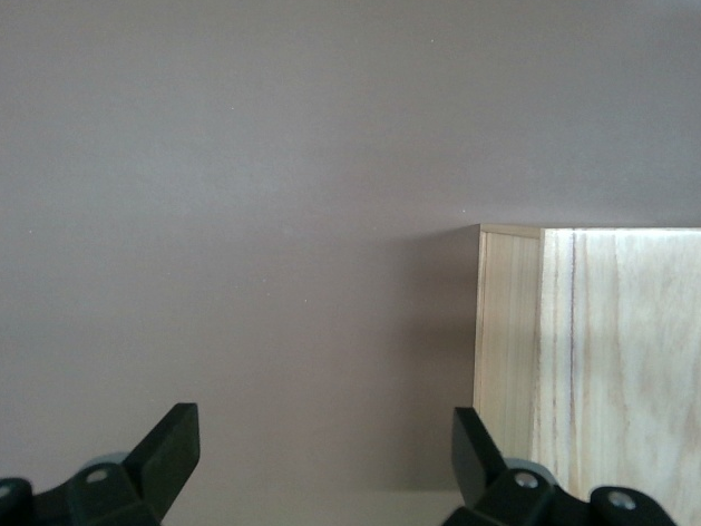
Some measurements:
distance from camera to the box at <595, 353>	16.3 in
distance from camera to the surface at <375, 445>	25.4 in
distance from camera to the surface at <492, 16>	22.9 in
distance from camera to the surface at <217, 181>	23.9 in
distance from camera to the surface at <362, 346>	24.8 in
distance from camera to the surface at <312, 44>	23.1 in
